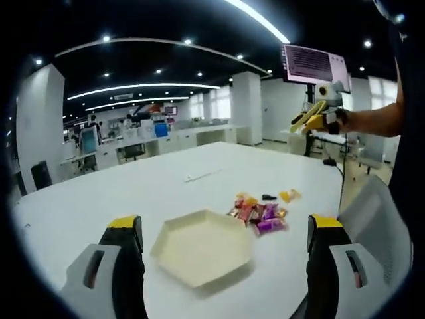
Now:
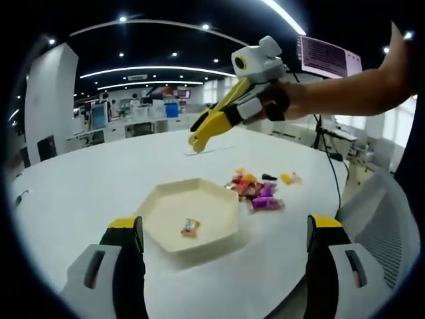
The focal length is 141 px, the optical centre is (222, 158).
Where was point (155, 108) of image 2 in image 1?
[144, 128]
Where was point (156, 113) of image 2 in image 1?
[146, 133]
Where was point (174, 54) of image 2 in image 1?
[159, 71]
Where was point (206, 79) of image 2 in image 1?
[191, 93]
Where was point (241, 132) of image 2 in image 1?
[233, 149]
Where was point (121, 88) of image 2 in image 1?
[108, 108]
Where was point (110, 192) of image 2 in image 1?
hidden
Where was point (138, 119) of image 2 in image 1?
[129, 141]
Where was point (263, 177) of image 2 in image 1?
[264, 198]
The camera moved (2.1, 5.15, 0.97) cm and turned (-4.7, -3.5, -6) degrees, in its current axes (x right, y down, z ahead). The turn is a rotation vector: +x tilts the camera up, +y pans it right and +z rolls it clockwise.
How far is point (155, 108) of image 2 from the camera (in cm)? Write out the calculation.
Match in image 1: (144, 128)
Lens distortion: too large to triangulate
Estimated depth ≈ 226.7 cm
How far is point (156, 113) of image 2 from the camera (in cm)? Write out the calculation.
Match in image 1: (146, 133)
Lens distortion: too large to triangulate
Estimated depth ≈ 231.1 cm
